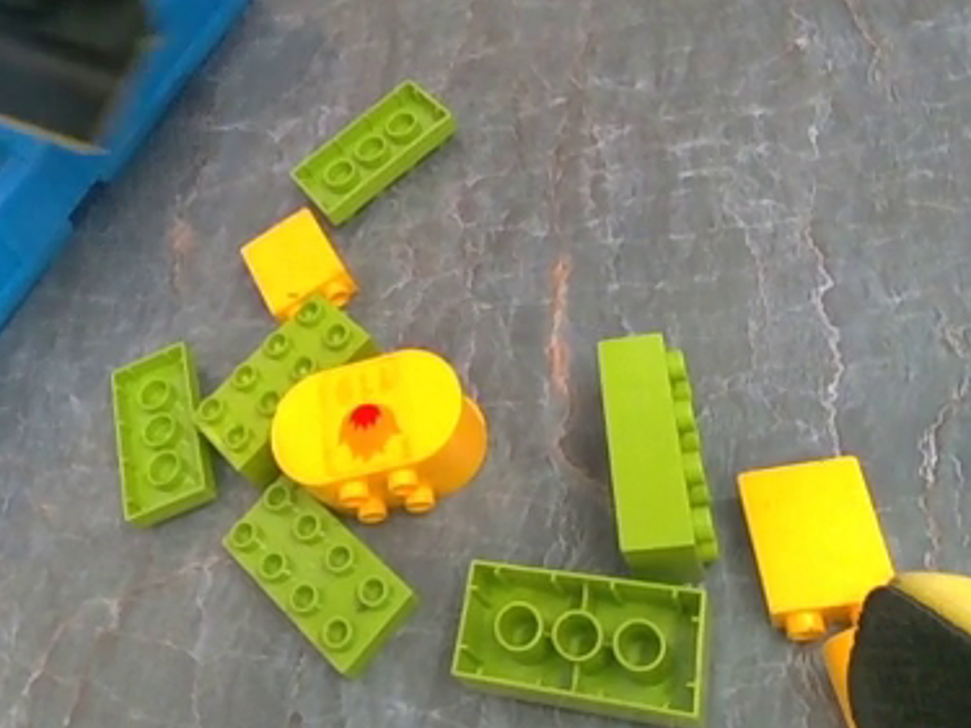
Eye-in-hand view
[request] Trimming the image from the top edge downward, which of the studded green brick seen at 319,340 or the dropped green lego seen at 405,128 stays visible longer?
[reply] the studded green brick
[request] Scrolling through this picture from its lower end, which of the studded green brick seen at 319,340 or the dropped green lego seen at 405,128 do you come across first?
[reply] the studded green brick
